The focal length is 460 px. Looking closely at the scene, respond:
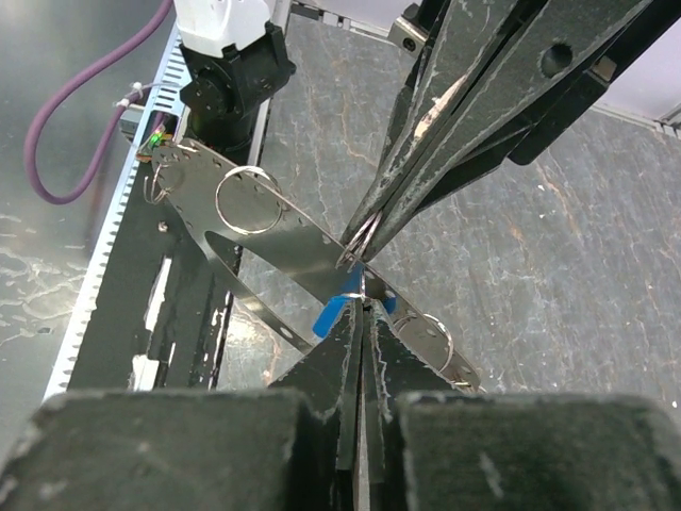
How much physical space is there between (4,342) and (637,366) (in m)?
0.676

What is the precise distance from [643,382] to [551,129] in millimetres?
528

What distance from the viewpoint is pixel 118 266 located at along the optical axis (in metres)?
0.439

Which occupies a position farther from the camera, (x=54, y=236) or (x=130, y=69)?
(x=130, y=69)

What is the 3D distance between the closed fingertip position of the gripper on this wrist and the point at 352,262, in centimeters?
1.6

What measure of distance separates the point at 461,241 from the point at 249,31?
1.078ft

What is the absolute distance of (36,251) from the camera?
16.77 inches

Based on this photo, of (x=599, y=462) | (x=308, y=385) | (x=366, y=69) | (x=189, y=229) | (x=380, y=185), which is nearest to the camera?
(x=599, y=462)

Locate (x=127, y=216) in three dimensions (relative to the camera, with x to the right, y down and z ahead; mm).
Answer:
(-206, -38, 458)

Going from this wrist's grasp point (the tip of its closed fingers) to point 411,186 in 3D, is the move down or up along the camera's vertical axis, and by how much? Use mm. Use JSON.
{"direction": "up", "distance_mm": 38}

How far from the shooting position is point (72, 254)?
17.05 inches

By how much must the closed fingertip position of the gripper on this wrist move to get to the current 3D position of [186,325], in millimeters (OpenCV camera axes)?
(-150, 48, 287)

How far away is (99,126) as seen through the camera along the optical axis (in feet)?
1.604

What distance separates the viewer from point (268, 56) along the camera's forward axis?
1.347 ft

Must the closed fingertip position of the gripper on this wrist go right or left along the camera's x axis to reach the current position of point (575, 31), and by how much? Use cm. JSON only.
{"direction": "right", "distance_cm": 5.4}

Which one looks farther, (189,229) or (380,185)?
(189,229)

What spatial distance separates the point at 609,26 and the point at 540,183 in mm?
561

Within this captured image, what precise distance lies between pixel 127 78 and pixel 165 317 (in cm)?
27.8

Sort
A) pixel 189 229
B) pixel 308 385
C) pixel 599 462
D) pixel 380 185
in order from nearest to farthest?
1. pixel 599 462
2. pixel 308 385
3. pixel 380 185
4. pixel 189 229

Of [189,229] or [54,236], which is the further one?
[54,236]

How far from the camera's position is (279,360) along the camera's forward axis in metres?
0.447

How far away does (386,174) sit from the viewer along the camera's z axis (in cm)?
14.0

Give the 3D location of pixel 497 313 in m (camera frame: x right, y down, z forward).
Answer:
(0.186, 0.068, 0.531)

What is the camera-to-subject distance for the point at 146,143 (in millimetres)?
477

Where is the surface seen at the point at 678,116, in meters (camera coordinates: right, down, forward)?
(0.618, -0.254, 0.799)

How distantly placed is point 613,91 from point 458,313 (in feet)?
1.898

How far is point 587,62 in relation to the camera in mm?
137
